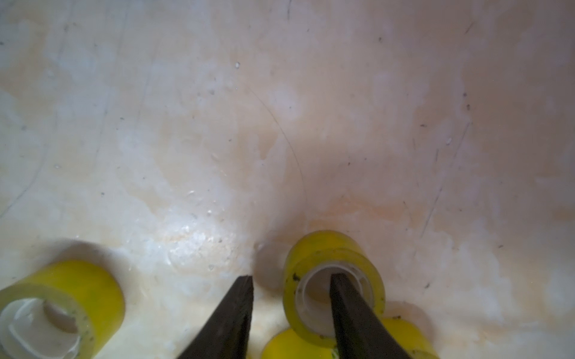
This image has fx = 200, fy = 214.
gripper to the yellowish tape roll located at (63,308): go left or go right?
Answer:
left
